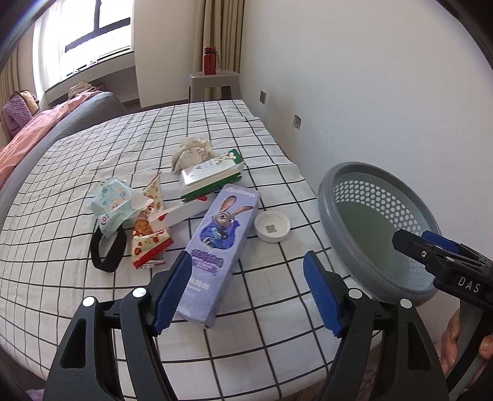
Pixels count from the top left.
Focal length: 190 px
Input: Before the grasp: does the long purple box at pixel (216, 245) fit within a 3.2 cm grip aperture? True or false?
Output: false
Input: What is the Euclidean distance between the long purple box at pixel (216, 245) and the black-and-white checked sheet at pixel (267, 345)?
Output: roughly 10 cm
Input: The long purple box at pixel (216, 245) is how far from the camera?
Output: roughly 16 cm
